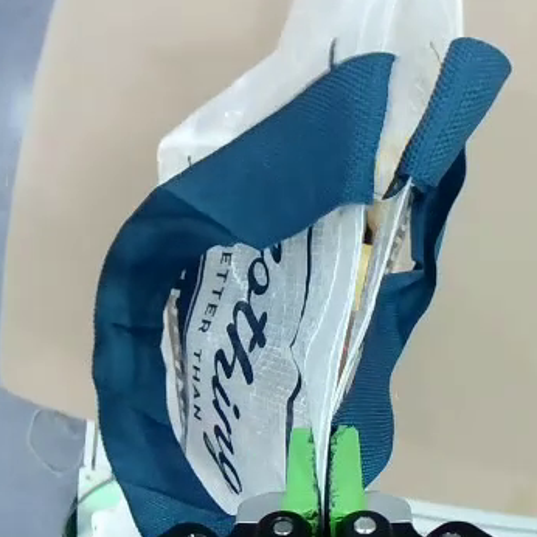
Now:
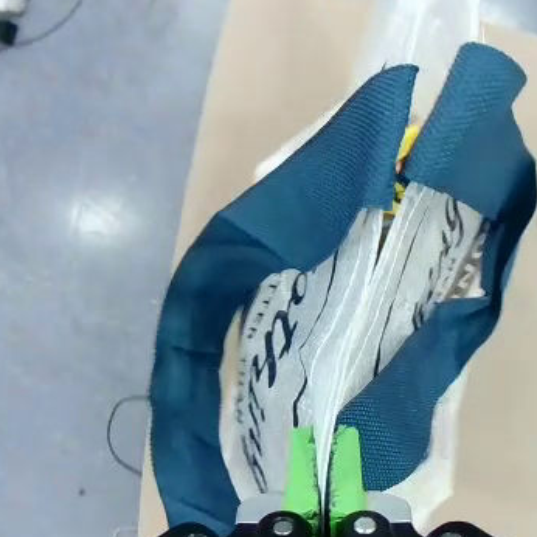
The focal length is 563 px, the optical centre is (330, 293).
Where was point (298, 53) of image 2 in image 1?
out of view
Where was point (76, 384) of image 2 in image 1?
[0, 260]
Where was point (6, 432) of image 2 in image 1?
out of view
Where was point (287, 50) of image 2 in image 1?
out of view
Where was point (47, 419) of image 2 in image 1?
out of view
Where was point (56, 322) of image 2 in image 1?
out of view
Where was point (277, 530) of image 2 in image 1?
on the gripper
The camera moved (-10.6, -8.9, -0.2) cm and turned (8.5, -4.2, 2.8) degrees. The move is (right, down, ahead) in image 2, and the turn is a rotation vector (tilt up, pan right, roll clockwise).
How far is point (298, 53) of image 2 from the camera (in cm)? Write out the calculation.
Same point in image 1: out of view, so can't triangulate
Depth ≈ 47.6 cm
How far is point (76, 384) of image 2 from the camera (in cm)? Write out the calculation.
Same point in image 1: (0, 260)
Lens distortion: too large to triangulate
Depth ≈ 141.2 cm
